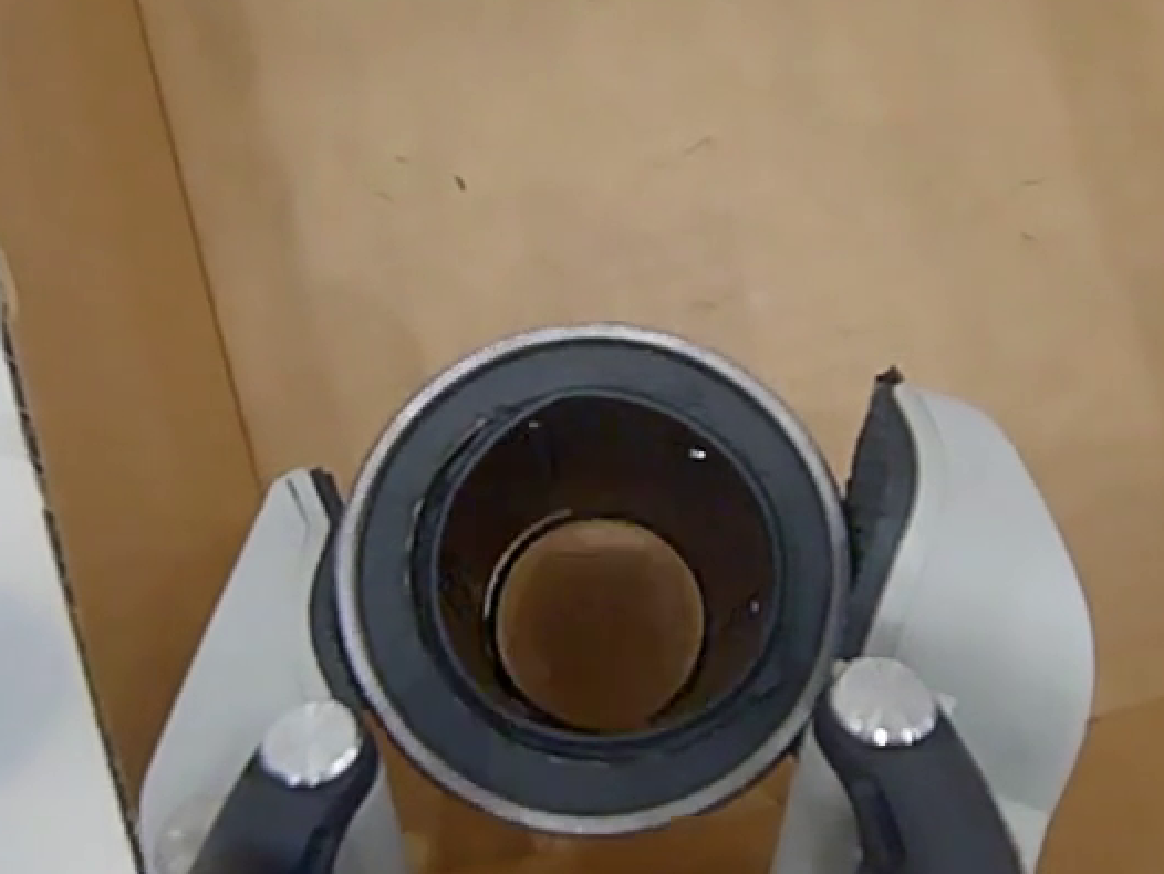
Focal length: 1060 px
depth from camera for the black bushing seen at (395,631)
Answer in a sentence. From the viewpoint of this photo, the black bushing seen at (395,631) is 10.5 cm away.
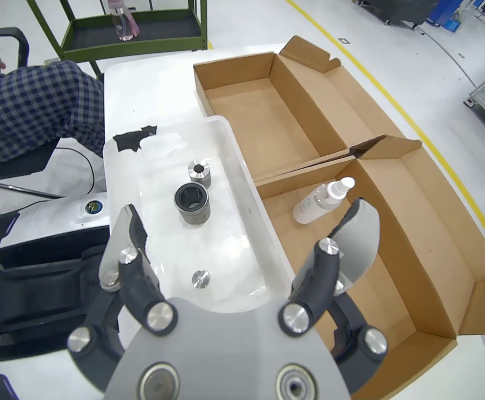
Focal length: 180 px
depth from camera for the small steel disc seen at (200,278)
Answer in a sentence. From the viewpoint of this photo, the small steel disc seen at (200,278) is 25.3 cm away.
